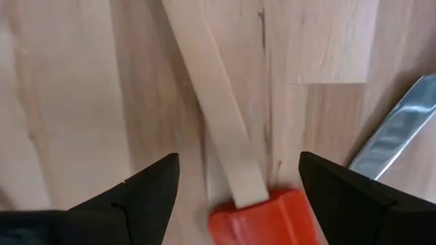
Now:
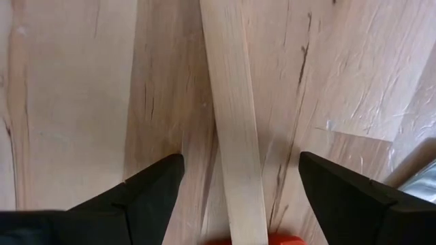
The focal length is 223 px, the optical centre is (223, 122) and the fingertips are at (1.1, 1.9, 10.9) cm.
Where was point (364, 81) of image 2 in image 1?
[322, 32]
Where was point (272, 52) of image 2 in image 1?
[232, 24]
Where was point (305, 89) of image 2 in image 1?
[270, 51]
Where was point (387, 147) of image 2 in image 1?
[361, 89]
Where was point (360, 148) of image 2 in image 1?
[336, 95]
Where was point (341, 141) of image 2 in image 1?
[316, 92]
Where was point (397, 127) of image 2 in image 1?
[366, 68]
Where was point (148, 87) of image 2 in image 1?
[134, 78]
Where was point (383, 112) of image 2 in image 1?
[348, 57]
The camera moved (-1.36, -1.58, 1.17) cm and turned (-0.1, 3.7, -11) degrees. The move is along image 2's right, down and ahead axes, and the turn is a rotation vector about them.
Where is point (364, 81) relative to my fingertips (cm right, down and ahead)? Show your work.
Same point in image 1: (322, 32)
Lens distortion: small
Without the rotation = (322, 32) rotated by (0.1, -3.7, 11) degrees = (320, 53)
Shift in x = 320 - 364 = -44 px
Pixels from centre = 320 - 223 = 97 px
Depth = (focal length * move right - pixels from centre * move ahead) / shift = (223 * (-1.36) - 97 * 1.17) / (-44) = (-303.28 - 113.49) / (-44) = -416.77 / (-44) = 9.5 cm
Right of the camera = (x - centre x) * depth / focal length = (364 - 223) * 9.5 / 223 = 6.0 cm
Down from the camera = (y - centre y) * depth / focal length = (81 - 122) * 9.5 / 223 = -1.7 cm
From the fingertips = (right, down, depth) - fingertips = (6.0, -1.7, 9.5) - (1.1, 1.9, 10.9) = (4.9, -3.6, -1.4) cm
Would the fingertips close on that exact spot? no
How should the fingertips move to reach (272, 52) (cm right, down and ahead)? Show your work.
Same point in image 1: (232, 24)
Lens distortion: small
Without the rotation = (232, 24) rotated by (0.1, -3.7, 11) degrees = (236, 26)
Shift in x = 236 - 272 = -36 px
Pixels from centre = 236 - 223 = 13 px
Depth = (focal length * move right - pixels from centre * move ahead) / shift = (223 * (-1.36) - 13 * 1.17) / (-36) = (-303.28 - 15.21) / (-36) = -318.49 / (-36) = 8.8 cm
Right of the camera = (x - centre x) * depth / focal length = (272 - 223) * 8.8 / 223 = 1.9 cm
Down from the camera = (y - centre y) * depth / focal length = (52 - 122) * 8.8 / 223 = -2.8 cm
From the fingertips = (right, down, depth) - fingertips = (1.9, -2.8, 8.8) - (1.1, 1.9, 10.9) = (0.8, -4.7, -2.1) cm
Would the fingertips close on that exact spot? no
